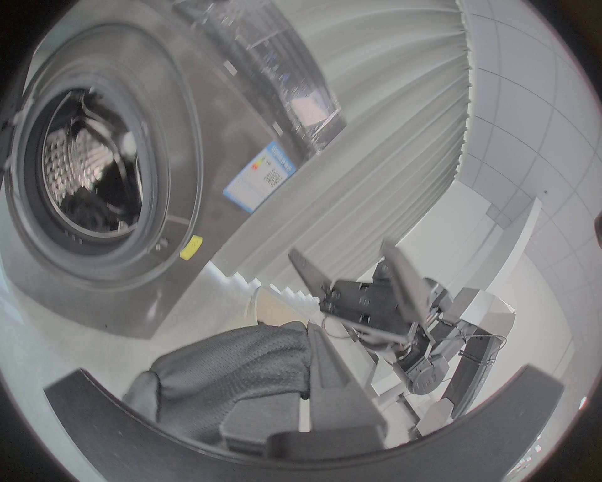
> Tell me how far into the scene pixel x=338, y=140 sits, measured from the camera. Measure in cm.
72.7 centimetres, roughly.
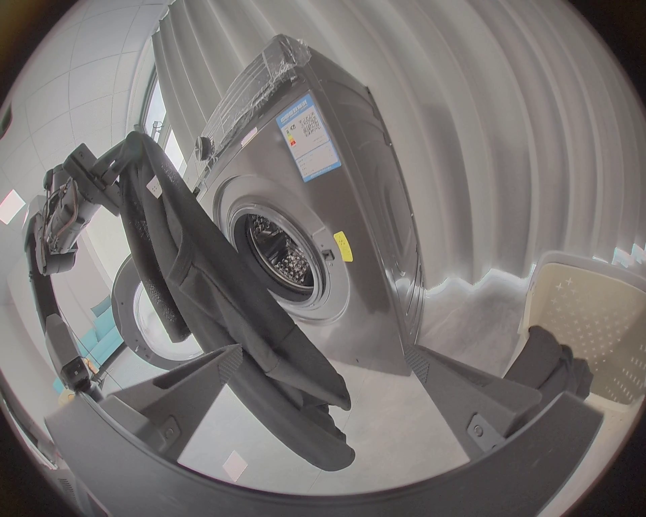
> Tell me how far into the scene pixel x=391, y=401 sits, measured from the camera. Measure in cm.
40.5 centimetres, roughly.
